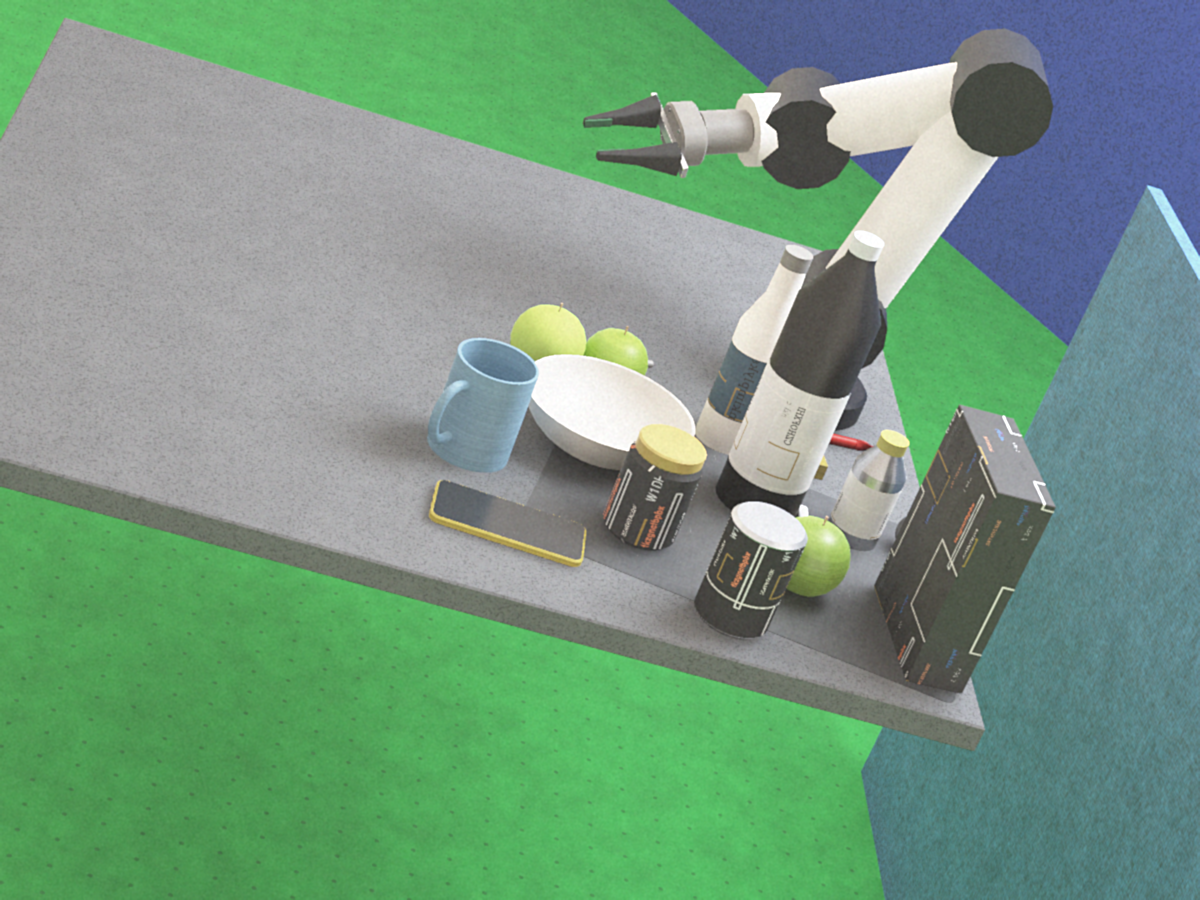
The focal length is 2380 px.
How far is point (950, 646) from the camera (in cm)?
222.0
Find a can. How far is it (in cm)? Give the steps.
Pixel: (750, 570)
Edge pixels: (721, 633), (777, 508)
Size in pixels = √((777 - 721)² + (633 - 508)²) = 137 px
Real size ≈ 12.6 cm
Depth = focal length × real size / size in pixels = 2380 × 12.6 / 137 = 218.9 cm
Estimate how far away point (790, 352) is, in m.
2.328
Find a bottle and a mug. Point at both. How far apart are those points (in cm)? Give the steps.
Bottle: at (806, 383), depth ≈ 232.7 cm
Mug: at (482, 405), depth ≈ 226.7 cm
Offset in the image plane ≈ 31.5 cm
Depth offset = 232.7 - 226.7 = 6.0 cm
Straight-line distance = √(offset in the image plane² + depth offset²) = √(31.5² + 6.0²) = 32.1 cm
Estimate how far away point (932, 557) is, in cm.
224.5
